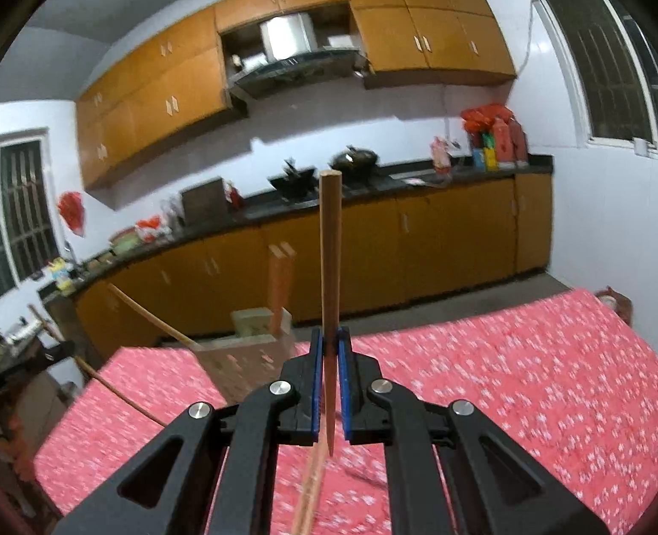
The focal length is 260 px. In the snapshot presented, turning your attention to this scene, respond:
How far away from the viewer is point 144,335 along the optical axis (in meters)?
1.588

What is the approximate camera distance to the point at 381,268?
1.507 m

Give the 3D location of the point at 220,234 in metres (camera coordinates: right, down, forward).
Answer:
(-0.637, -0.197, 1.448)

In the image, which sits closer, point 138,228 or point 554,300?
point 554,300

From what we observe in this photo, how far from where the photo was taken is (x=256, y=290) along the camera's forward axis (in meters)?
1.576

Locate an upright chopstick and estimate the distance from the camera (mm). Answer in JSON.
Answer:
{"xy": [330, 270], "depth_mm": 99}

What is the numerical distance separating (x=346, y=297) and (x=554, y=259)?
157.9cm

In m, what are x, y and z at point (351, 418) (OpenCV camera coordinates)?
(0.007, 0.045, 0.069)

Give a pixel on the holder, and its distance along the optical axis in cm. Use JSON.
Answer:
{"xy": [246, 351], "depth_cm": 29.1}

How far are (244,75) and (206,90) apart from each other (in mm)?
305

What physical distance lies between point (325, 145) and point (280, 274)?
1797 millimetres

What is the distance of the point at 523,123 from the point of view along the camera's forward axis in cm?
134.3

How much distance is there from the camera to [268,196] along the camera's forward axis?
191.1 centimetres

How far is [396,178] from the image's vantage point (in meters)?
1.679

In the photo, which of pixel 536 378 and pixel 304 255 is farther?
pixel 304 255

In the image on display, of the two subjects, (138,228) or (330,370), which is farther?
(138,228)

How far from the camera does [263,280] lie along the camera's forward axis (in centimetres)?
154.8

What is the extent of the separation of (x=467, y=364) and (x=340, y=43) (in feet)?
7.169

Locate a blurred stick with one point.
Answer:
(308, 504)

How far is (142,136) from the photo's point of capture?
1.403 m

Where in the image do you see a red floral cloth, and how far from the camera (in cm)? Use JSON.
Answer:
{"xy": [502, 377], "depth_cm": 30.0}
